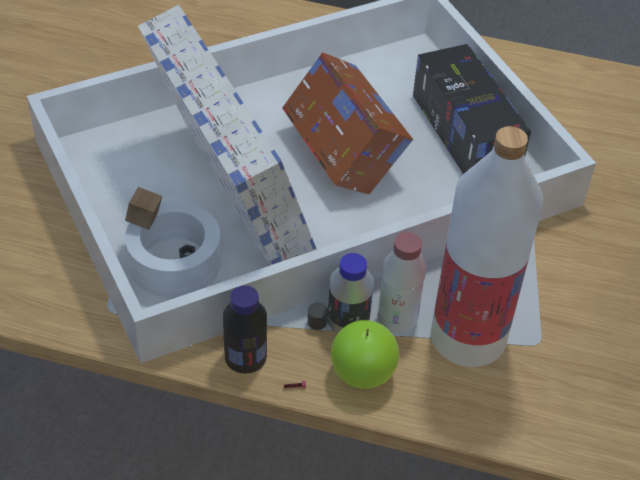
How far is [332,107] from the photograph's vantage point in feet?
4.76

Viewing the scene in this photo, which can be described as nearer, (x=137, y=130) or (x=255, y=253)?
(x=255, y=253)

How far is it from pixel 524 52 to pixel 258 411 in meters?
0.72

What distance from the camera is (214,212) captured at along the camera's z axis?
4.723 feet

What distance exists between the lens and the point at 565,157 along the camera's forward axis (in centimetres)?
145.6

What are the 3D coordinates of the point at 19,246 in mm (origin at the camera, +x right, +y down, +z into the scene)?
(-364, 8, 1394)

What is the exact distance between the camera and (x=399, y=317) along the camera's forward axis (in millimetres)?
1305

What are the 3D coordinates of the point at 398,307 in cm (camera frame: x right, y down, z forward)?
(8.8, 7.6, 129.2)

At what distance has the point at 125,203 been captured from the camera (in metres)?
1.44

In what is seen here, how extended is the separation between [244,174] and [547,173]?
15.91 inches

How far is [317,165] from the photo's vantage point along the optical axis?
150.3 centimetres

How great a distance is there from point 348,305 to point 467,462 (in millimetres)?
213

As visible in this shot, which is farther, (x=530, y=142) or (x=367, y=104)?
(x=530, y=142)

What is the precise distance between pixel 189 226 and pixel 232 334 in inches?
8.01

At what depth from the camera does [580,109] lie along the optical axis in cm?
160.1

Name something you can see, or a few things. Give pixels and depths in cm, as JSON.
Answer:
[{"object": "box", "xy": [346, 124], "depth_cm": 142.8}]

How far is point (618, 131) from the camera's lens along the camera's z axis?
1573 mm

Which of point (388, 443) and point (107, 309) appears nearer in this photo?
point (388, 443)
